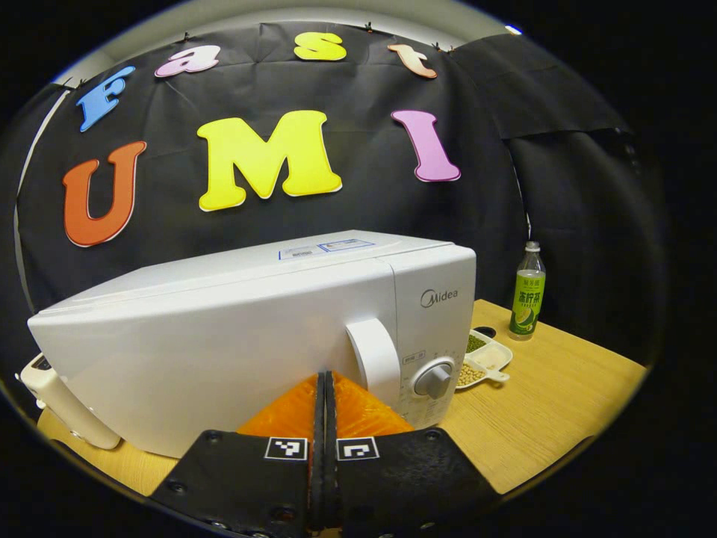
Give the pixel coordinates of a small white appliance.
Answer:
[62,400]

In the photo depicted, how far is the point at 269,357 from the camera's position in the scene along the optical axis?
0.12 meters

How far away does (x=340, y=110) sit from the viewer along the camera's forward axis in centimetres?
51.6

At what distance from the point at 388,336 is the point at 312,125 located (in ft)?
1.97

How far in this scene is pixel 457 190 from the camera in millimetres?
625

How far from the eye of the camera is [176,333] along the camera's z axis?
9.8 centimetres

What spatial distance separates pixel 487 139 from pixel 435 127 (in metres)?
0.24

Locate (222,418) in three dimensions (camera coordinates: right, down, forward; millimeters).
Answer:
(-90, 120, 115)

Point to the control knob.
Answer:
(435, 380)

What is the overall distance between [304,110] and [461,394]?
0.76m

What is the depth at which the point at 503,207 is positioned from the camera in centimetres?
67.0

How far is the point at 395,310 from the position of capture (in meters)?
0.14

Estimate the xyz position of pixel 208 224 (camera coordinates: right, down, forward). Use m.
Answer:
(-0.325, -0.113, 0.438)

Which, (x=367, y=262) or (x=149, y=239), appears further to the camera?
(x=149, y=239)

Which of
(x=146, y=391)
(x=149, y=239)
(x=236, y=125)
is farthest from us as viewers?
(x=236, y=125)

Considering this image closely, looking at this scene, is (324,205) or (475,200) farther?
(475,200)

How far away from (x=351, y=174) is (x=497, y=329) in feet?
1.69

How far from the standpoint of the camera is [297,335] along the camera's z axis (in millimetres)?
123

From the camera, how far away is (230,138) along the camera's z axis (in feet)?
1.40
